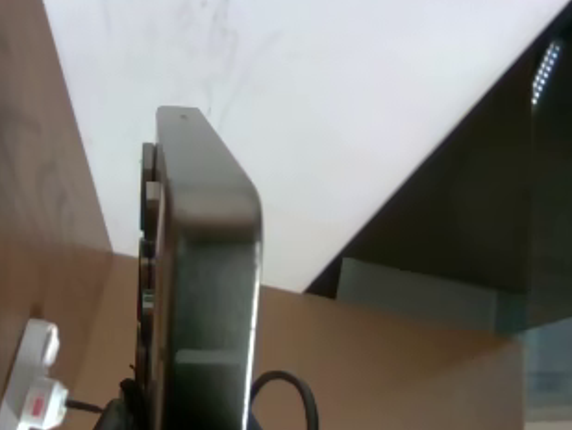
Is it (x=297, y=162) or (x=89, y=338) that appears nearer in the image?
(x=297, y=162)

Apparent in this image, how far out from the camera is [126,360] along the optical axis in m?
1.026

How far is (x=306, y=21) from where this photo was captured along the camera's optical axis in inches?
17.23

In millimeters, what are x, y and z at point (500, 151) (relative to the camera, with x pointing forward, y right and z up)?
(812, 268, 81)

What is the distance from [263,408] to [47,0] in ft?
2.508

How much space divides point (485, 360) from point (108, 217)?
70.0 cm

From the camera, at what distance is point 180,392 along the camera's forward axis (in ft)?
0.221

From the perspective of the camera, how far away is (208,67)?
0.506 metres

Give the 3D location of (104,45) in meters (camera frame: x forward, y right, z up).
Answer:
(0.495, -0.154, 0.144)

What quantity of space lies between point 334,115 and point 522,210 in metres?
0.556

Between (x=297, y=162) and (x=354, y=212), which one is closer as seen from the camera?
(x=297, y=162)

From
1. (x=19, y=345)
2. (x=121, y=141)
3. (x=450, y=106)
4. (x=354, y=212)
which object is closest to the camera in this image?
(x=450, y=106)

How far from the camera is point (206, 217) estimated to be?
6.6 centimetres

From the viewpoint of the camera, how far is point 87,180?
751 millimetres

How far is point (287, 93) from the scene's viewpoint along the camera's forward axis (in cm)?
52.6

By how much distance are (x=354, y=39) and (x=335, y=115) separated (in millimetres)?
105

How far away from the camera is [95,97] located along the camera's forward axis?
579mm

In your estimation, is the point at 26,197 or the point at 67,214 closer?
the point at 26,197

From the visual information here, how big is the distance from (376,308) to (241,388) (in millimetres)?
1071

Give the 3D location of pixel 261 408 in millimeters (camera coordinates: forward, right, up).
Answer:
(1016, -43, -326)

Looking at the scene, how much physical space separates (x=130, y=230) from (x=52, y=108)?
0.439 meters

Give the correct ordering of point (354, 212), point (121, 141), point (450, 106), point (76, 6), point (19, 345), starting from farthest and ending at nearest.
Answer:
1. point (354, 212)
2. point (121, 141)
3. point (19, 345)
4. point (450, 106)
5. point (76, 6)

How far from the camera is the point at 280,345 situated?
3.495 ft
